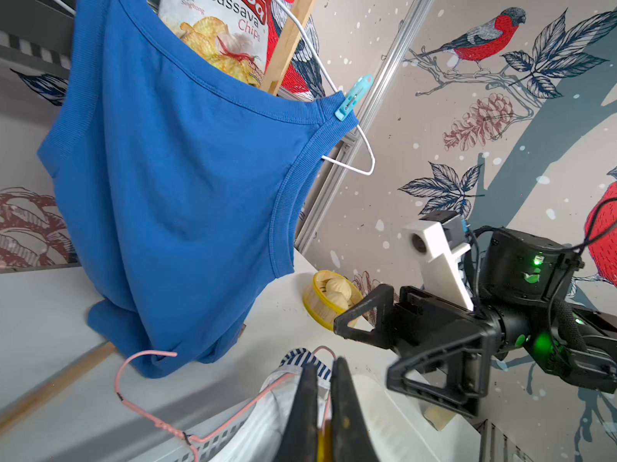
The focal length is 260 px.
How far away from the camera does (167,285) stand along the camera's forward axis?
1.127 ft

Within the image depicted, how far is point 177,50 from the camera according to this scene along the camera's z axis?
257 millimetres

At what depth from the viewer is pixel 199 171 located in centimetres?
28.8

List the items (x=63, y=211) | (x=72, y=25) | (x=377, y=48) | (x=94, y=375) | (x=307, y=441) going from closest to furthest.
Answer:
(x=307, y=441) → (x=72, y=25) → (x=63, y=211) → (x=94, y=375) → (x=377, y=48)

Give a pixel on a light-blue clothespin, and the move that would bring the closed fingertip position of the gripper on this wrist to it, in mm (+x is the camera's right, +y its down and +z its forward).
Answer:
(353, 97), offset (48, -191, 196)

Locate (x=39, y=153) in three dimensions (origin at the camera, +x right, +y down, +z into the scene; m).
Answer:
(-0.273, -0.074, 0.272)

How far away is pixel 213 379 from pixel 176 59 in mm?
419

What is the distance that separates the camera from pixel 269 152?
0.29 metres

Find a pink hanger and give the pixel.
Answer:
[140, 356]

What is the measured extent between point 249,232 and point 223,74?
0.17m

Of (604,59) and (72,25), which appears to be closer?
(72,25)

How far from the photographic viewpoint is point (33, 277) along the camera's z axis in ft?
1.41

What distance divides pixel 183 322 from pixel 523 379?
2.527 feet

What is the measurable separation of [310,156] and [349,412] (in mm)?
268

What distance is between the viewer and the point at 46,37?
0.24m

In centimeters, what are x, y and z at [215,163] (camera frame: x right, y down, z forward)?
(-10.0, -6.9, 28.4)

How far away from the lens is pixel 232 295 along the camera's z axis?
0.34 meters

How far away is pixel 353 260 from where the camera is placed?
894mm

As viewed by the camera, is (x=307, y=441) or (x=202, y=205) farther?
(x=202, y=205)
